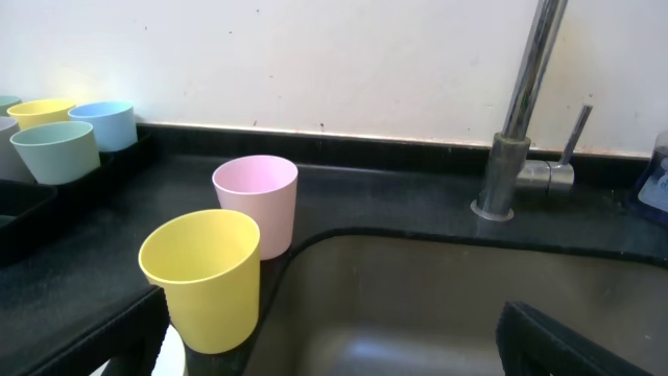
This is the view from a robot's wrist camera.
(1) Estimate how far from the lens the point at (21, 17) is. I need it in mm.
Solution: 483mm
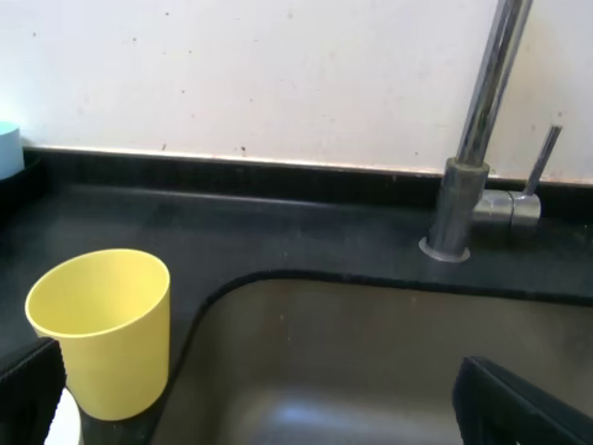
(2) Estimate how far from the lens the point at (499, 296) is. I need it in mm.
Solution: 381mm
